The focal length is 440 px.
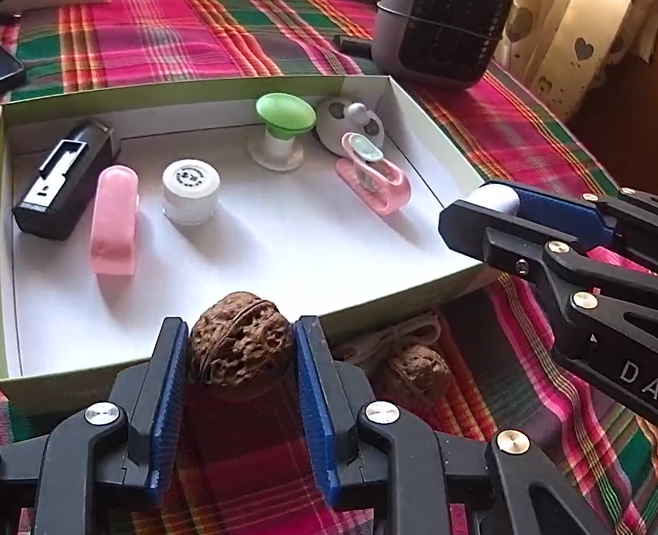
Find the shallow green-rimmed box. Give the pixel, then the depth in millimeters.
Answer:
(425, 155), 266 millimeters

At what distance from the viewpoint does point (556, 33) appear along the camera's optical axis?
75.7 cm

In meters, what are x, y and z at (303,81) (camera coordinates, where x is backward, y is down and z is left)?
(-0.243, -0.110, 0.012)

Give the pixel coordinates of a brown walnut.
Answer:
(238, 344)

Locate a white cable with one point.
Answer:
[404, 330]

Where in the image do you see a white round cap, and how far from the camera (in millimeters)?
(191, 190), 185 millimeters

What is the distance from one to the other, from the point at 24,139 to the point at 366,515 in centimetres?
23.8

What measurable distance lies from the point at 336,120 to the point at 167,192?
117 mm

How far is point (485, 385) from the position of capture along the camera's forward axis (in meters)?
0.202

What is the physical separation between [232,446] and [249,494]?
0.019m

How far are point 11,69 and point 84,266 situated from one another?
0.559ft

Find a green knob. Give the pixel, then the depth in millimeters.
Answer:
(283, 126), 213 millimeters

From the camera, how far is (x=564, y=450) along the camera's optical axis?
0.193m

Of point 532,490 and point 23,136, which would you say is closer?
point 532,490

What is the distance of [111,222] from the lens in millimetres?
158

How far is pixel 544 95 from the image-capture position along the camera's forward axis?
0.876 meters

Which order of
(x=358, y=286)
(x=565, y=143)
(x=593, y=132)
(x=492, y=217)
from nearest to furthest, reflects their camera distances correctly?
(x=492, y=217) < (x=358, y=286) < (x=565, y=143) < (x=593, y=132)

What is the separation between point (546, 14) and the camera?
0.466 meters

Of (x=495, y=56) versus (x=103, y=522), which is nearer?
(x=103, y=522)

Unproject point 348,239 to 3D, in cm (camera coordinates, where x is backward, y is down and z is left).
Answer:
(-22.4, -1.4, -1.0)

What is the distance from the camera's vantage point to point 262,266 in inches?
7.78

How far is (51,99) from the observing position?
0.171m

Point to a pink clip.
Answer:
(372, 169)
